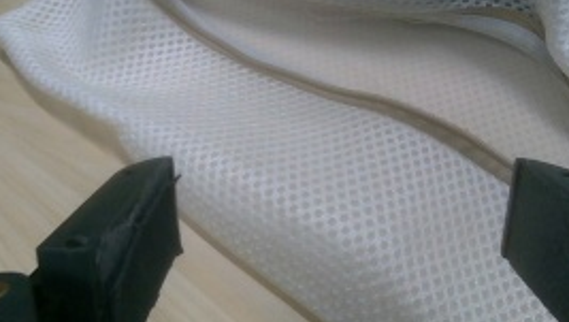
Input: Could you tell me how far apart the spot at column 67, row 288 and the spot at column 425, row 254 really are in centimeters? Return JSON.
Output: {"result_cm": 11.5}
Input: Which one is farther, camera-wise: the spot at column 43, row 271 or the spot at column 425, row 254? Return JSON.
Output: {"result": "spot at column 425, row 254"}
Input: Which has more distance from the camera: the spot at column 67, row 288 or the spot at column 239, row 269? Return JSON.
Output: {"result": "spot at column 239, row 269"}
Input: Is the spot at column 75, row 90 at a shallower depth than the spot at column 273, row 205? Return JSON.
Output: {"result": false}
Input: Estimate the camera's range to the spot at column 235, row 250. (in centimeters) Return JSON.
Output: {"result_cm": 16.6}
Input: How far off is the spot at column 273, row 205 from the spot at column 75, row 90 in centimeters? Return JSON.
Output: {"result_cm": 9.9}
